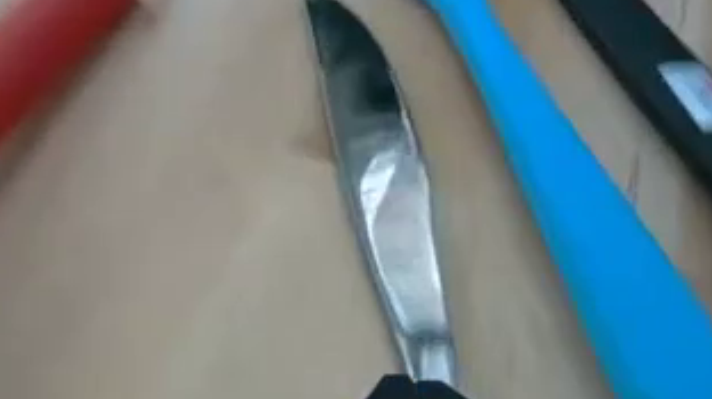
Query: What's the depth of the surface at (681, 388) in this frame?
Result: Depth: 12.0 cm.
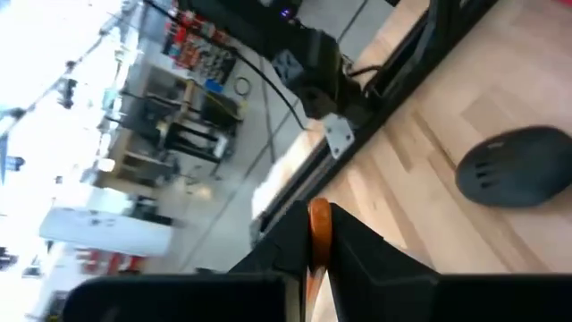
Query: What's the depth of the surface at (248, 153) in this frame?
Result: Depth: 380.0 cm.
